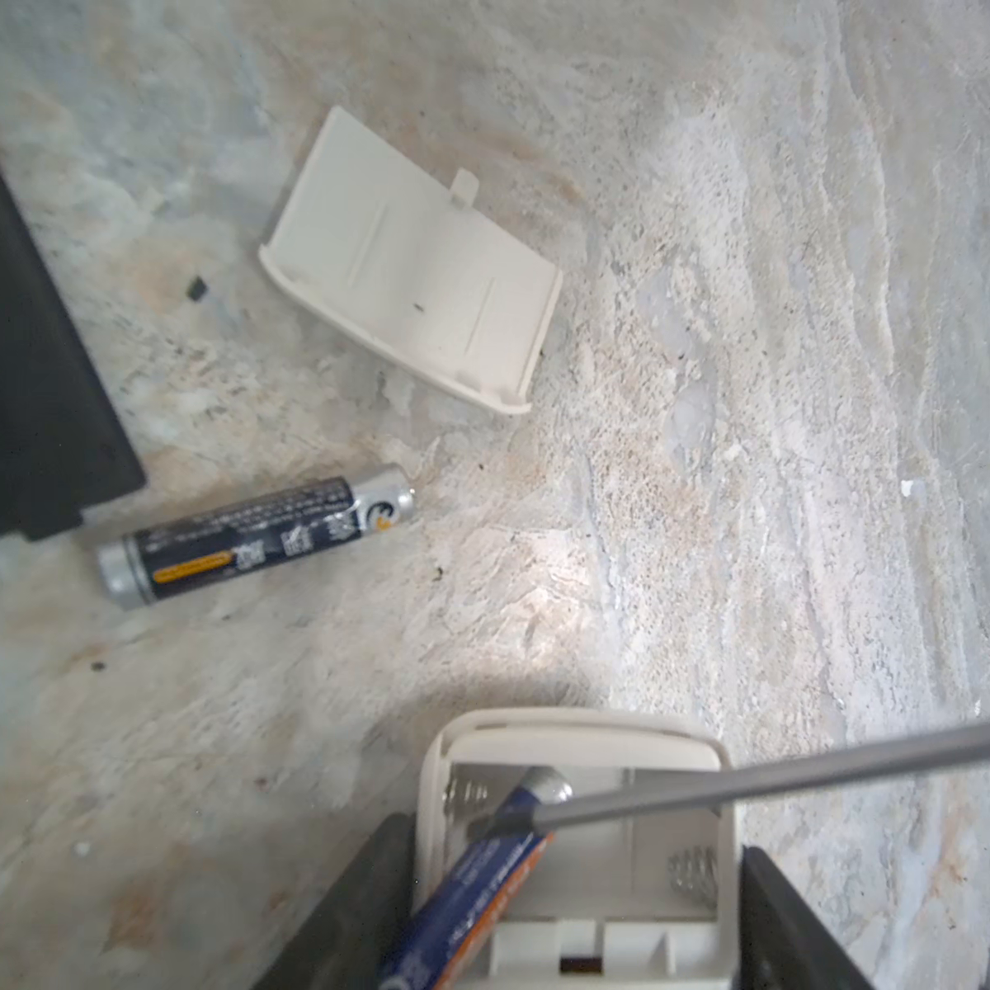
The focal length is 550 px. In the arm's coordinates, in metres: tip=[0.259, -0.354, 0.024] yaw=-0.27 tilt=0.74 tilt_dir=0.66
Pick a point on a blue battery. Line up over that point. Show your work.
Blue battery: at (450, 926)
Going straight down, the gripper lands at: (511, 812)
Error right in the image ≈ -0.024 m
Error up in the image ≈ 0.003 m
Image right, in the arm's axes = (cos(yaw), sin(yaw)) = (cos(-0.27), sin(-0.27)) = (0.964, -0.267)
Image up, in the arm's axes = (-sin(yaw), cos(yaw)) = (0.267, 0.964)
Move = error right · image right + error up · image up = -0.024 · (0.964, -0.267) + 0.003 · (0.267, 0.964) = (-0.022, 0.009) m
Target = tip + move = (0.259, -0.354) + (-0.022, 0.009) = (0.237, -0.345) m
Distance to move = √((-0.022)² + 0.009²) = 0.024 m
Lined up to begin with (within 0.02 m)? 0.024 ≥ 0.02, so no
